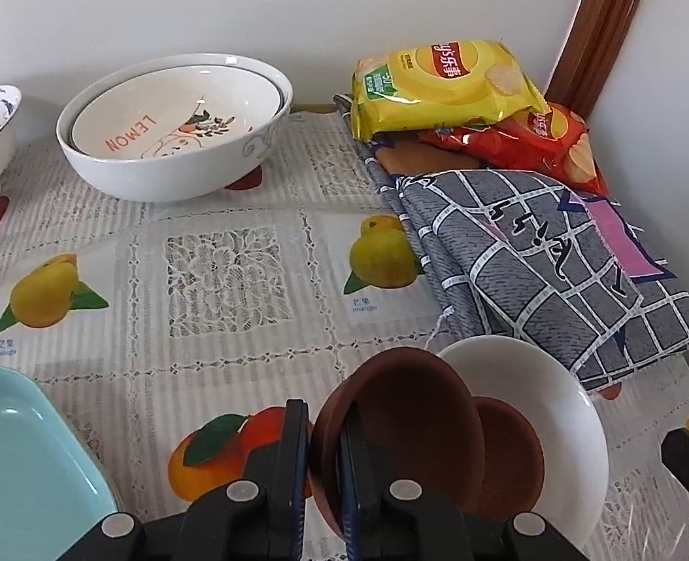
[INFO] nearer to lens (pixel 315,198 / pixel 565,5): Pixel 315,198
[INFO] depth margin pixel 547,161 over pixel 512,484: 0.182 m
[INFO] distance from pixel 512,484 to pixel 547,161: 0.310 m
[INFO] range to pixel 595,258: 0.296 m
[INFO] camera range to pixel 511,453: 0.181 m
